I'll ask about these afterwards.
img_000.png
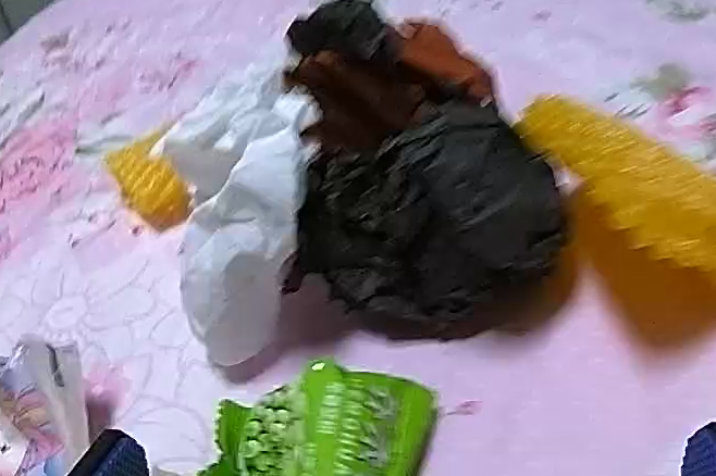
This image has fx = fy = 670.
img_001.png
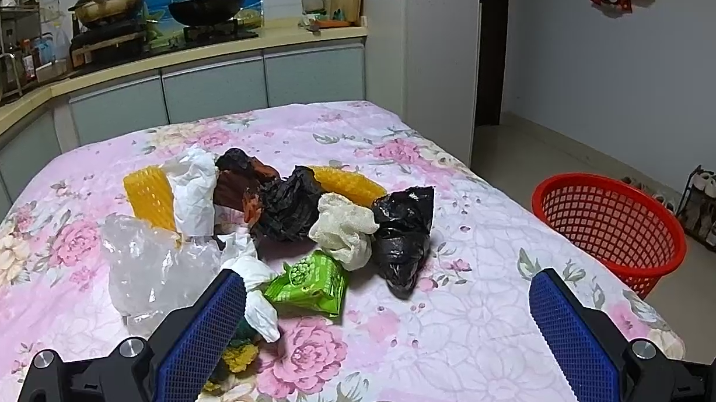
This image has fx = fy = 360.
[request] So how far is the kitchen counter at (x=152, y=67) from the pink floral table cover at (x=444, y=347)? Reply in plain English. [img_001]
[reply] The kitchen counter at (x=152, y=67) and the pink floral table cover at (x=444, y=347) sit about 1186 millimeters from each other.
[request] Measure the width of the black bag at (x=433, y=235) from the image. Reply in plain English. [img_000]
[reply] The real-world width of the black bag at (x=433, y=235) is close to 72 millimeters.
